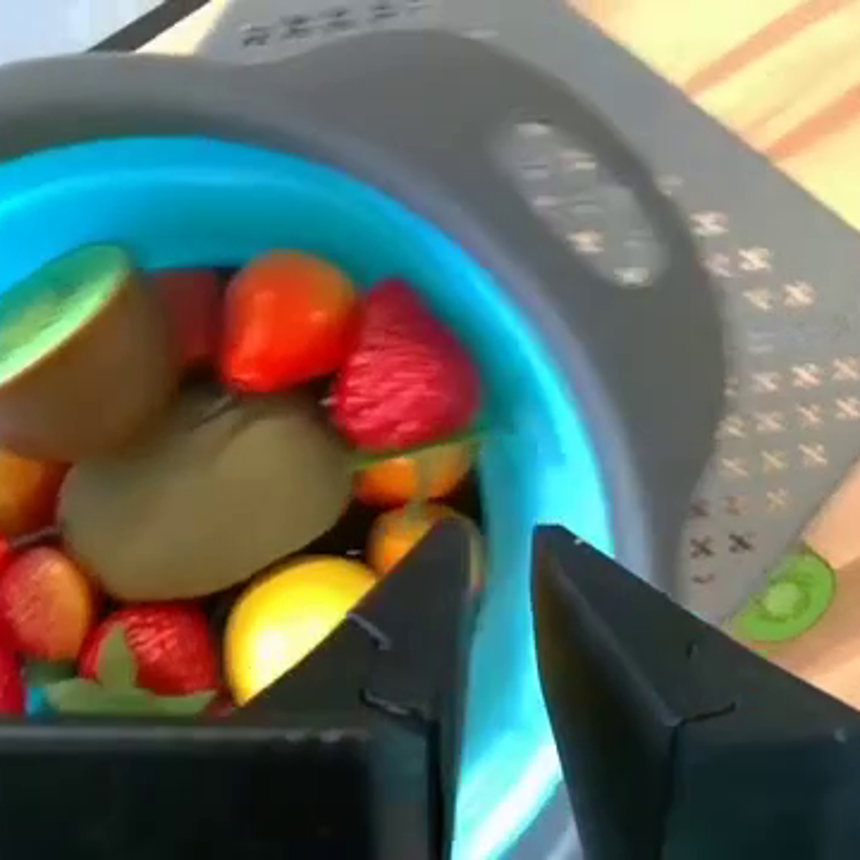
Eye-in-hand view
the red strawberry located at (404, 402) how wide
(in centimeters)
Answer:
3.3 centimeters or so.
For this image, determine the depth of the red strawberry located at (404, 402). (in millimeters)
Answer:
Approximately 170 millimeters.
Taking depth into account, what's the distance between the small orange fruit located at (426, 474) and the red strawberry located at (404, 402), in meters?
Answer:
It comes to 0.028 meters.
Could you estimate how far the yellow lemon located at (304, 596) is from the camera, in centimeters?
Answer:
About 17.8 centimeters.
